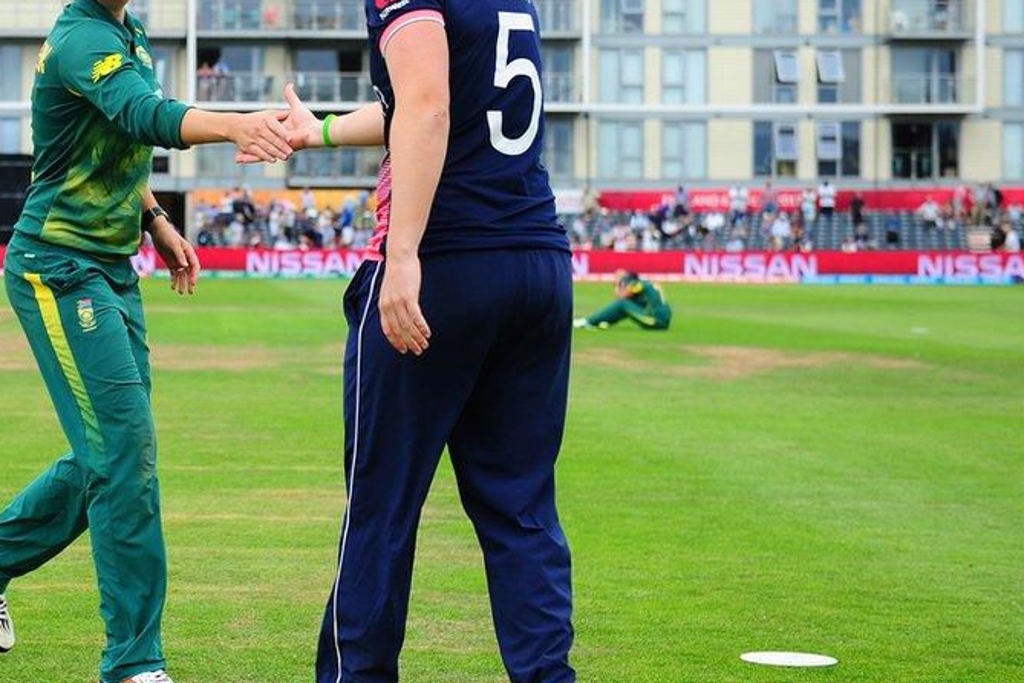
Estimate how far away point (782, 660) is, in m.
6.52
